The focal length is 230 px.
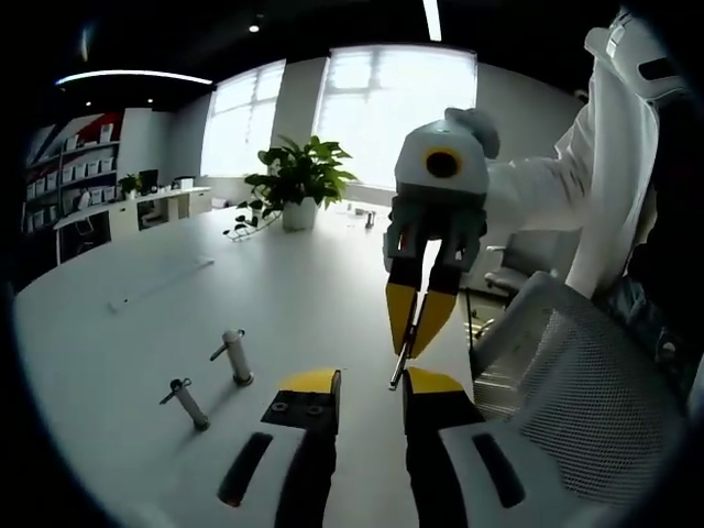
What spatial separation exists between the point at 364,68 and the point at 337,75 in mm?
348

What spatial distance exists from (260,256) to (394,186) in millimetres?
2047

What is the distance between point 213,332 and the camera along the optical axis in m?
0.272

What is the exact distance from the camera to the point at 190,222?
785 millimetres

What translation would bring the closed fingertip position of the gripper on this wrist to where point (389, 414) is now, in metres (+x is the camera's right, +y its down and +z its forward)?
(0.021, 0.094, 0.094)

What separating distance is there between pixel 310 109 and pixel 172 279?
270.2 centimetres

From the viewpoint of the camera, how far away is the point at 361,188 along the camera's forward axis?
7.934 ft

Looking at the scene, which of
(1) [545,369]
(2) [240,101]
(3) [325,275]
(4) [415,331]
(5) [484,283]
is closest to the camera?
(4) [415,331]

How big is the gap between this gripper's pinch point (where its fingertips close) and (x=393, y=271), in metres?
0.077

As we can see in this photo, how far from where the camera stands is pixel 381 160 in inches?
90.32

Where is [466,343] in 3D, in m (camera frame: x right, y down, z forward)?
(0.161, 0.121, 0.337)

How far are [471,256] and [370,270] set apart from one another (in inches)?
16.58

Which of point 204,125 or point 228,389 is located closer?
point 228,389

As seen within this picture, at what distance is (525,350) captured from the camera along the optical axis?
25.1cm

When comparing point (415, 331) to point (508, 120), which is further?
point (508, 120)

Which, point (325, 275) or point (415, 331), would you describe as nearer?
point (415, 331)

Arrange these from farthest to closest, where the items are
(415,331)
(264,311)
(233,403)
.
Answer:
(264,311)
(233,403)
(415,331)

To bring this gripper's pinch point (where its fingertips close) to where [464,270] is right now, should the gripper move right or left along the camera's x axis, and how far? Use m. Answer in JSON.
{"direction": "right", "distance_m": 0.067}

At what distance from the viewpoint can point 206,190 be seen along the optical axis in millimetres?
2596

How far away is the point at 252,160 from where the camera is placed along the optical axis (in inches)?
111.49

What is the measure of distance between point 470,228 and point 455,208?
0.072 ft

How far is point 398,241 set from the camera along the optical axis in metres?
0.177

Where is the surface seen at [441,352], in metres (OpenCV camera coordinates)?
(0.110, 0.123, 0.314)

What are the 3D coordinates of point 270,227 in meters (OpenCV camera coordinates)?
(-0.371, -0.158, 0.835)

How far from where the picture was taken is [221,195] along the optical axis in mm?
3125

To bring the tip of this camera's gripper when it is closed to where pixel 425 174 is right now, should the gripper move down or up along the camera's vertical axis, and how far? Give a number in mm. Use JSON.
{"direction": "up", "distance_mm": 129}

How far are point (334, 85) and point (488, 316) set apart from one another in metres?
3.013
